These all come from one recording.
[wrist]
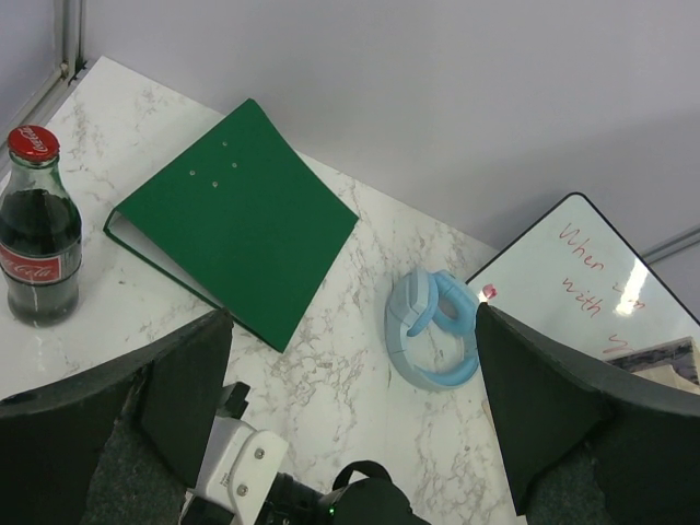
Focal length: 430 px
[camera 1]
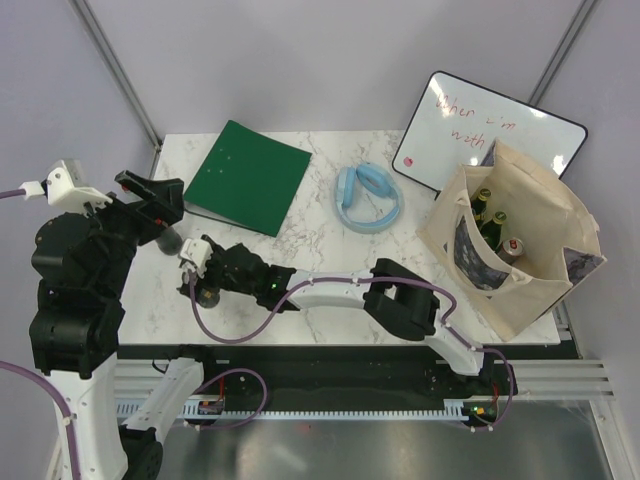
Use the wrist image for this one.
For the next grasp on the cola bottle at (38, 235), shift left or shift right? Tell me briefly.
To bring the tool in line with the cola bottle at (38, 235), nudge it left.

